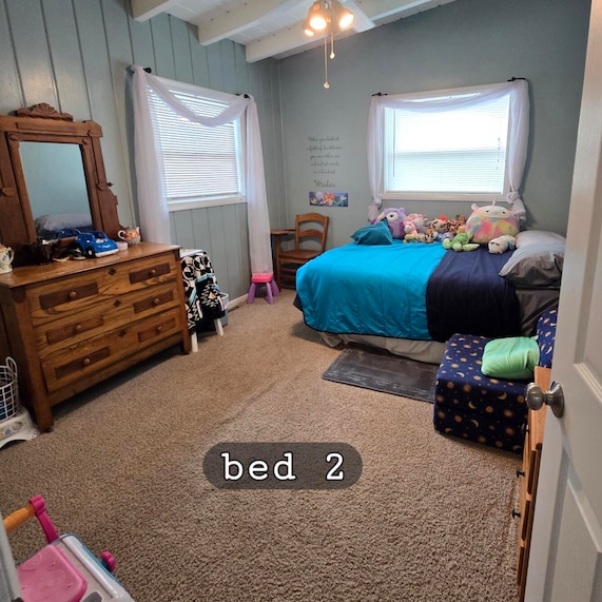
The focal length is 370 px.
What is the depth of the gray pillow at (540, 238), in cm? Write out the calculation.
Edges: (515, 240), (565, 237)
True size ≈ 39.9 cm
Apparent size = √((565 − 515)² + (240 − 237)²) = 50 px
Depth = focal length × true size ÷ apparent size = 370 × 39.9 ÷ 50 = 295.3 cm
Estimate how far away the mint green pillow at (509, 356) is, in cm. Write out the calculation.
Edges: (481, 358), (539, 358)
True size ≈ 27.4 cm
Apparent size = 539 − 481 = 58 px
Depth = focal length × true size ÷ apparent size = 370 × 27.4 ÷ 58 = 174.8 cm
